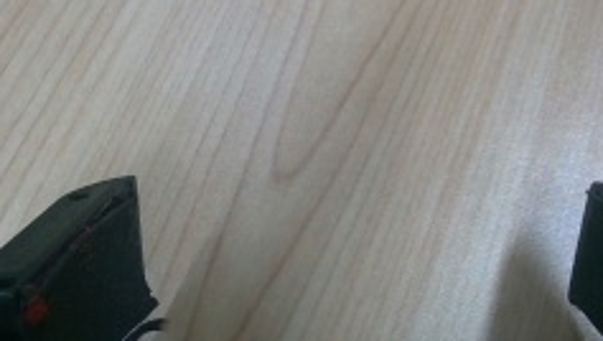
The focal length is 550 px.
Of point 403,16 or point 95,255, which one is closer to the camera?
point 95,255

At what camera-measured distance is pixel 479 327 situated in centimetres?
10.3

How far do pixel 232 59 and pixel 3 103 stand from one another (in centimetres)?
5.4

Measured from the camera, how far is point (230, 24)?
0.134m

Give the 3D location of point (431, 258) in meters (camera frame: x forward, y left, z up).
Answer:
(0.108, -0.026, -0.017)

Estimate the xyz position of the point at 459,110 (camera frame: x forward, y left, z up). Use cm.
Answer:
(12.0, -3.4, 1.3)

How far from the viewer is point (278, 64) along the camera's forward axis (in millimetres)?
128

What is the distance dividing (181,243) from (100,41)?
5.6 centimetres

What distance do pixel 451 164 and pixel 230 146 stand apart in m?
0.047

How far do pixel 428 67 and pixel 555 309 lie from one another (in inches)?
2.27

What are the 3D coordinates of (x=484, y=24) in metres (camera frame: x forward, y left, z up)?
(0.129, -0.042, 0.034)

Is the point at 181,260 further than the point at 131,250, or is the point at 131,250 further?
the point at 181,260

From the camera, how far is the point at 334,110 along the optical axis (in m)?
0.122

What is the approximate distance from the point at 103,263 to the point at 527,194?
83mm

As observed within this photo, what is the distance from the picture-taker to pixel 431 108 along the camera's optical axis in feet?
0.397

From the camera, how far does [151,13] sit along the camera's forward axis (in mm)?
137

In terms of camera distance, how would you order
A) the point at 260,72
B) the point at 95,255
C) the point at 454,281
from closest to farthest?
1. the point at 95,255
2. the point at 454,281
3. the point at 260,72

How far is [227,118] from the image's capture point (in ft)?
0.406

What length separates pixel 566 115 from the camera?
11.8 cm

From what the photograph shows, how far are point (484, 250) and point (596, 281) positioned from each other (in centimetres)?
2.5

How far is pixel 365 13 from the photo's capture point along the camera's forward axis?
0.433 feet

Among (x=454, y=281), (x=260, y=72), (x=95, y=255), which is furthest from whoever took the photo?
(x=260, y=72)

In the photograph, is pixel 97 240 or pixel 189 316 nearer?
pixel 97 240
